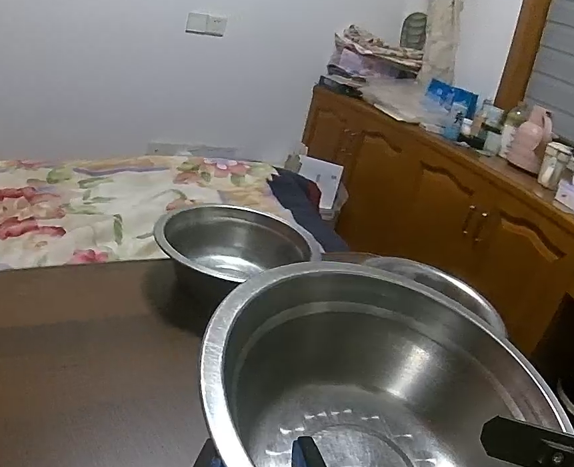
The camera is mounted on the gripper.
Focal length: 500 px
The range from the camera to the surface at column 401, row 193 is 1.79 m.
A straight line from the surface at column 333, row 107 to the surface at column 83, row 179 would be 1.28 m long.
Between the surface at column 431, row 261 and the surface at column 406, row 26, the distance is 1.33 m.
Seen from the camera, the surface at column 83, row 179 lies at a depth of 1.23 m.
The surface at column 406, row 26 is at a depth of 2.31 m.
The distance between the lens and the surface at column 333, row 107 is 2.20 m.
In this image, the depth of the surface at column 431, row 261 is roughly 1.64 m.
Weighing the surface at column 454, row 46 against the surface at column 285, row 204 for camera distance, the nearer is the surface at column 285, row 204.
